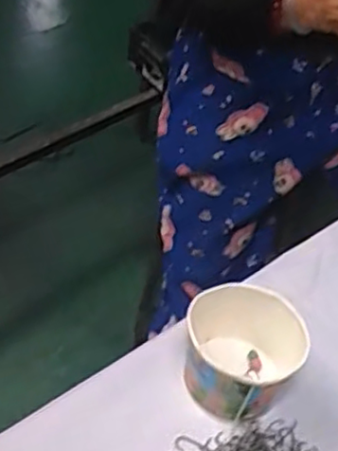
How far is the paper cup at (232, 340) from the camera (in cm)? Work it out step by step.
Edges: (246, 283), (246, 418)
Real span ≈ 11.1 cm
Apparent span = 418 - 283 = 135 px
Focal length ≈ 660 px
Depth = focal length * real span / apparent span = 660 * 11.1 / 135 = 54.3 cm
